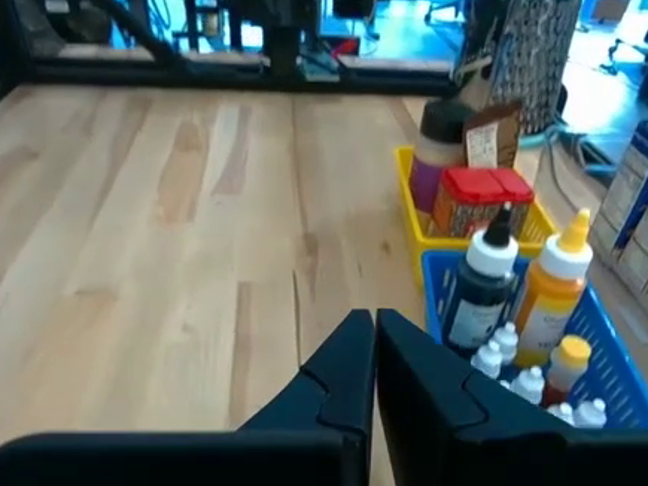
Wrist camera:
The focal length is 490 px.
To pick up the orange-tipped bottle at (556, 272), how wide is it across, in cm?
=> Approximately 3.3 centimetres
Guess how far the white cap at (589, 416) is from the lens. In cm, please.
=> Approximately 25.7 centimetres
